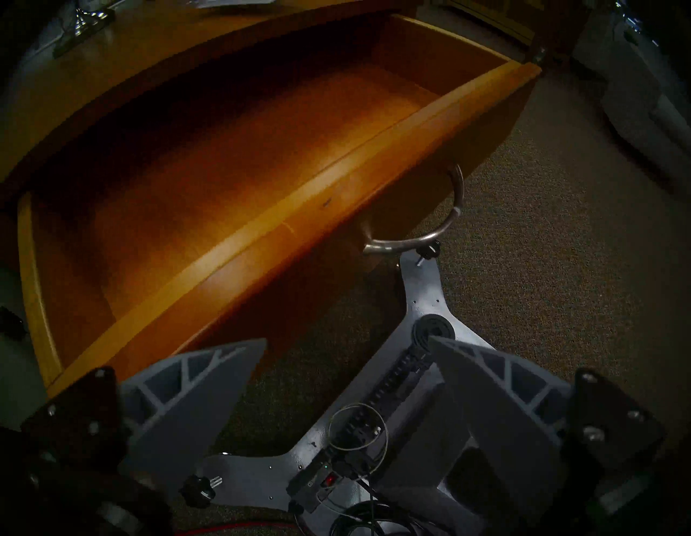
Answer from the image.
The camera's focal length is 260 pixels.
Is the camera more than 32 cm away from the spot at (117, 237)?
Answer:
no
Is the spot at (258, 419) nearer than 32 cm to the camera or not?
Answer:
no
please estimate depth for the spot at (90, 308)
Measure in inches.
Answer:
5.4
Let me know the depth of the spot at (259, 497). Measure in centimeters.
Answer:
43.3
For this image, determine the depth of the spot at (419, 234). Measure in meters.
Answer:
0.834
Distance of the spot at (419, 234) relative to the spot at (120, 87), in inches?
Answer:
31.4
